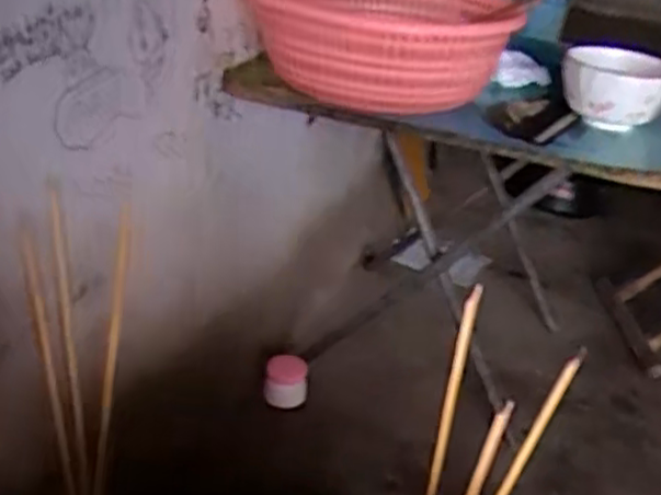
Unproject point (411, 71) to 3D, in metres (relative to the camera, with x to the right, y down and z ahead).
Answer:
(0.089, -0.193, 0.864)

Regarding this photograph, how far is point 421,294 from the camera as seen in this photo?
1091 millimetres

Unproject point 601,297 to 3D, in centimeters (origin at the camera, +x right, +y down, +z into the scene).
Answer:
(53.7, 9.9, 154.4)

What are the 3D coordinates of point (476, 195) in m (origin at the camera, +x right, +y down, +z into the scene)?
(0.259, -0.092, 1.392)

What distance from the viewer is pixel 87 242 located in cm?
81.9

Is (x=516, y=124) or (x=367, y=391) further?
(x=367, y=391)

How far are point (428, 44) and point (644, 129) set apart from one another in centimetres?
32.3

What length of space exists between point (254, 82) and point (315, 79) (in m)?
0.100

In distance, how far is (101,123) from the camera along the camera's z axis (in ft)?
2.902

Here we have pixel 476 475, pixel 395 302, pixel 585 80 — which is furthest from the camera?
pixel 395 302

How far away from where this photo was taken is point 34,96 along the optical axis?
685mm

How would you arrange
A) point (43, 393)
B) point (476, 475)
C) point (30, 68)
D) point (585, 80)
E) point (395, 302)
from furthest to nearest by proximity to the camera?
point (395, 302) → point (585, 80) → point (43, 393) → point (30, 68) → point (476, 475)

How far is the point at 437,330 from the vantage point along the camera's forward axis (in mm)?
1111

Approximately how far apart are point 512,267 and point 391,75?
809 millimetres

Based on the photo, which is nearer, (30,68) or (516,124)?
(30,68)

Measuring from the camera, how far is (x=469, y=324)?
573 mm

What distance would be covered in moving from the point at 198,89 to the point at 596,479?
76.1cm

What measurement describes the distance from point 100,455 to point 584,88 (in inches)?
26.90

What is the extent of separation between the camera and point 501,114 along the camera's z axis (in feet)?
3.230

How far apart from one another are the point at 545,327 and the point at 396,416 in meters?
0.462

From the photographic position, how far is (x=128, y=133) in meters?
0.887

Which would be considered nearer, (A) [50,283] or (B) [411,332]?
(A) [50,283]

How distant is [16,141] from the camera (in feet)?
2.270
